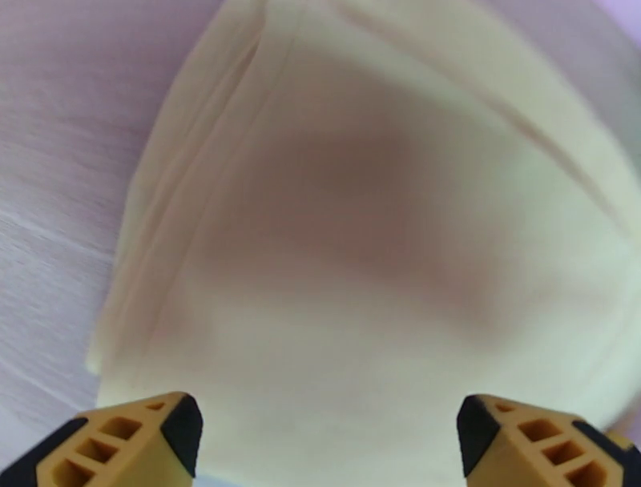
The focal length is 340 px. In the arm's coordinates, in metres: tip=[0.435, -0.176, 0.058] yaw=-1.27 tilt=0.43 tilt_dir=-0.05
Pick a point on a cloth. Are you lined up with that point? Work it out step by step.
Cloth: at (385, 239)
Spot straight below the gripper: (312, 353)
Gap right in the picture: about 0.031 m
Gap up in the picture: about 0.048 m
Picture right, in the arm's axes = (cos(yaw), sin(yaw)) = (cos(-1.27), sin(-1.27)) = (0.296, -0.955)
Picture up, in the arm's axes = (-sin(yaw), cos(yaw)) = (0.955, 0.296)
Move = gap right * picture right + gap up * picture up = 0.031 * (0.296, -0.955) + 0.048 * (0.955, 0.296) = (0.055, -0.015) m
Goal = tip + move = (0.435, -0.176) + (0.055, -0.015) = (0.490, -0.191) m
Distance to move = sqrt(0.055^2 + (-0.015)^2) = 0.057 m
Lined up (within 0.02 m)? 0.057 >= 0.02, so no
